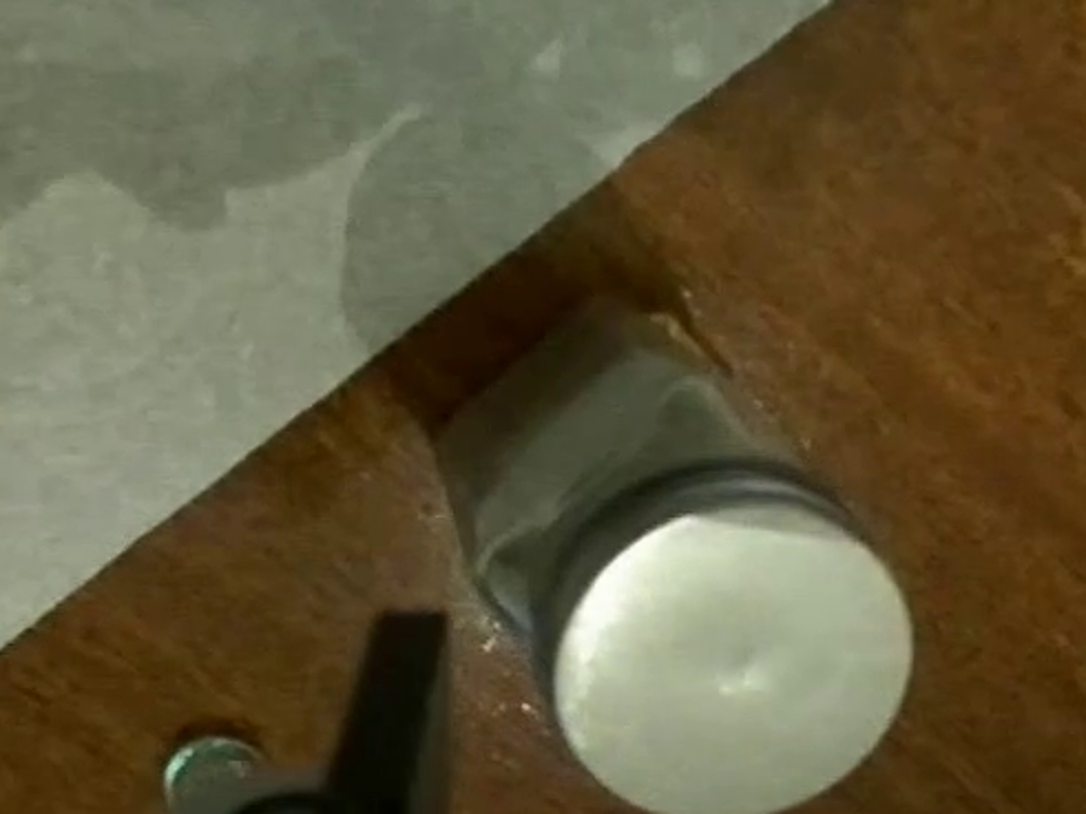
**Question:** Teleop here, how wide is the round silver lid seen at (731, 646) so I can set the jaws?
[A] 4.1 centimeters [B] 2.7 centimeters
**Answer:** A

